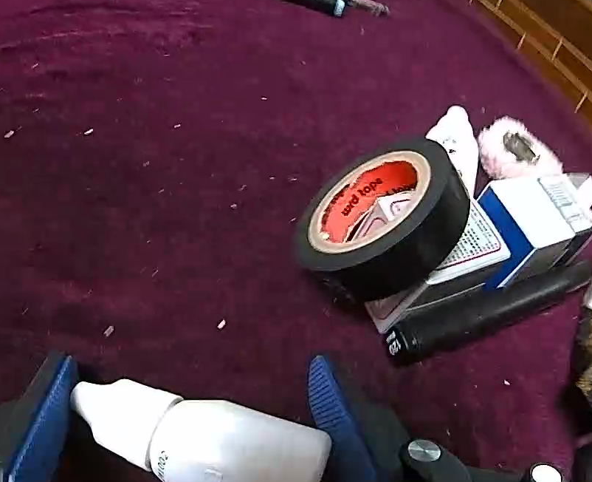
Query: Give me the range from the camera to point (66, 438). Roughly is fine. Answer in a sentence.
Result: The picture puts point (66, 438) at a depth of 106mm.
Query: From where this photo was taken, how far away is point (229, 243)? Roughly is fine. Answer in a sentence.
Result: Relative to the camera, point (229, 243) sits at a depth of 167mm.
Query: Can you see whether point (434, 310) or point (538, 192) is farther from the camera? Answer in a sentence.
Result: Between point (434, 310) and point (538, 192), the more distant from the lens is point (538, 192).
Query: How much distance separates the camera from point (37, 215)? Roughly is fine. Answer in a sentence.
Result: In camera coordinates, point (37, 215) has a depth of 147mm.
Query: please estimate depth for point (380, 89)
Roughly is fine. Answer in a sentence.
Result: The depth at point (380, 89) is 276mm.
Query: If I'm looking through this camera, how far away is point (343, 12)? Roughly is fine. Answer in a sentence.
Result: The range from the camera to point (343, 12) is 341mm.
